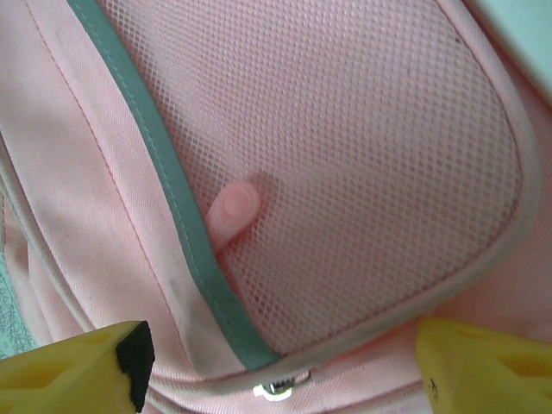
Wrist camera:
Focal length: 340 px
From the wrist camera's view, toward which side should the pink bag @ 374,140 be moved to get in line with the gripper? left
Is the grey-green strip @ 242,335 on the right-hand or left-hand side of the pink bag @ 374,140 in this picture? left
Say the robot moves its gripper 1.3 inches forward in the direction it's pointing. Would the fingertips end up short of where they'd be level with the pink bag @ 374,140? no
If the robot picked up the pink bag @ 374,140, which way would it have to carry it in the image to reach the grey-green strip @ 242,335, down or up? down
